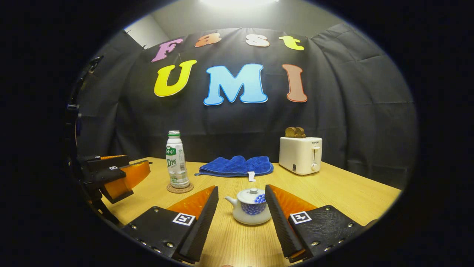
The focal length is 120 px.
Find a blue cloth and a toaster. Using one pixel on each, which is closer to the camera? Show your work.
Blue cloth: pixel (237, 165), depth ≈ 45.2 cm
Toaster: pixel (300, 155), depth ≈ 37.3 cm
Comparison: 37.3 < 45.2
Closer to the camera: toaster
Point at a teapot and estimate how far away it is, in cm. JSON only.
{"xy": [251, 211], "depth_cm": 15.8}
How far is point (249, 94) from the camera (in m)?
0.590
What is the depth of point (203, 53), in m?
0.600
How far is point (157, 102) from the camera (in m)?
0.587
